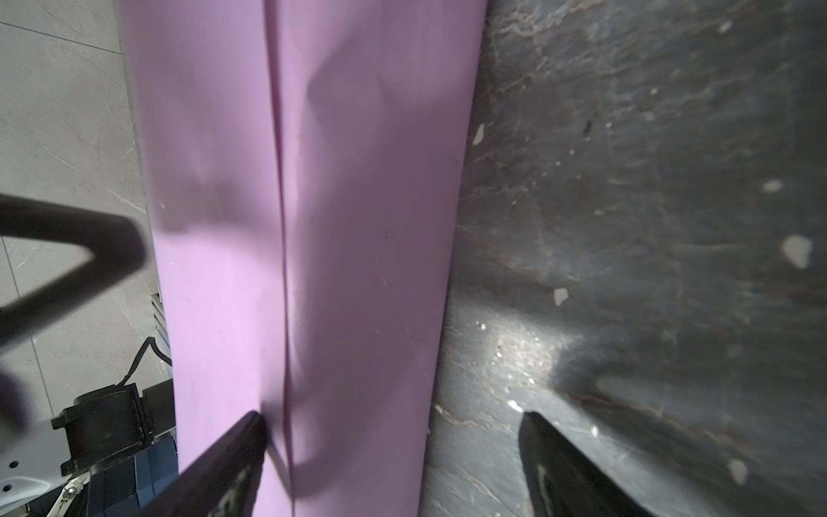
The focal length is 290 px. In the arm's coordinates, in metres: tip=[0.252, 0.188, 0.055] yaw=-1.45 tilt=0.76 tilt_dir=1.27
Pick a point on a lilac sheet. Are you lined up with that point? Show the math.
Lilac sheet: at (337, 88)
Going straight down, the gripper lands at: (463, 363)
Error right in the picture ≈ 0.000 m
Error up in the picture ≈ 0.090 m
Picture right, in the arm's axes = (cos(yaw), sin(yaw)) = (cos(-1.45), sin(-1.45)) = (0.121, -0.993)
Picture up, in the arm's axes = (-sin(yaw), cos(yaw)) = (0.993, 0.121)
Move = error right × picture right + error up × picture up = 0.000 × (0.121, -0.993) + 0.090 × (0.993, 0.121) = (0.089, 0.011) m
Goal = tip + move = (0.252, 0.188) + (0.089, 0.011) = (0.341, 0.199) m
Distance to move = √(0.089² + 0.011²) = 0.090 m
Lined up (within 0.02 m)? 0.090 ≥ 0.02, so no
